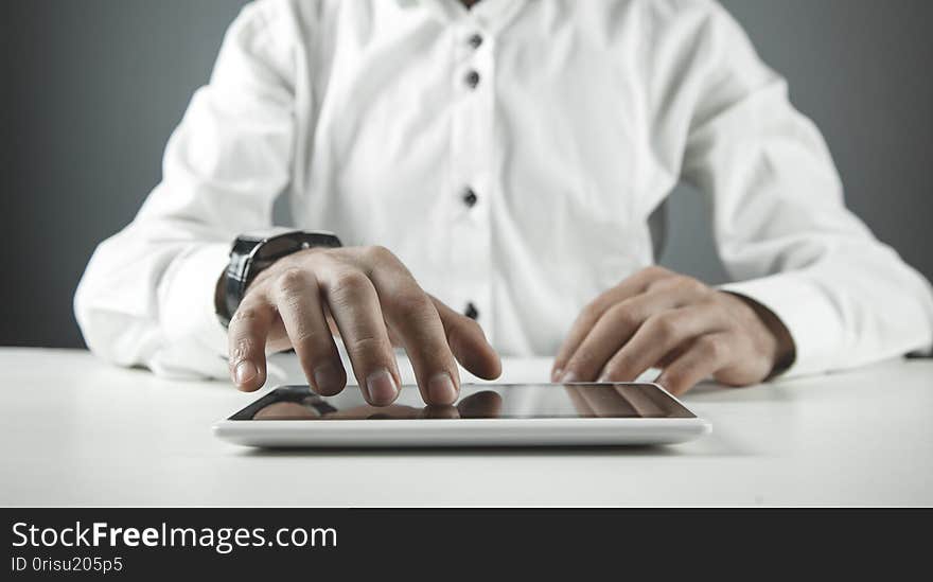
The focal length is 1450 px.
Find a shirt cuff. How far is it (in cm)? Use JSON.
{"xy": [799, 318], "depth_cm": 95.2}
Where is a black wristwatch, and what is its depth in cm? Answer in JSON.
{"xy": [260, 260], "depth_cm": 85.7}
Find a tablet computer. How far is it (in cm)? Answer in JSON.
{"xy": [464, 417], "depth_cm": 64.1}
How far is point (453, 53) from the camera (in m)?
1.232
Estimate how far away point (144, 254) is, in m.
1.049
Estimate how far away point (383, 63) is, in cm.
123.6
